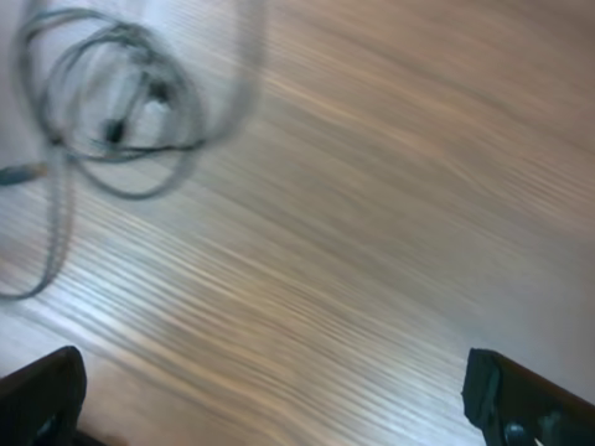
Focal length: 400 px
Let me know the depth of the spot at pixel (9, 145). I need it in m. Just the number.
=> 0.321
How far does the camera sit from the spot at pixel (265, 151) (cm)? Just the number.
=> 29.0
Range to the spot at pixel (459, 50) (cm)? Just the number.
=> 25.8
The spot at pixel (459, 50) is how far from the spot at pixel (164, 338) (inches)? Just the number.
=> 12.1
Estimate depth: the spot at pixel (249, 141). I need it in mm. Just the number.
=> 290
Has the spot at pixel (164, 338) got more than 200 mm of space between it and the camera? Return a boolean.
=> True
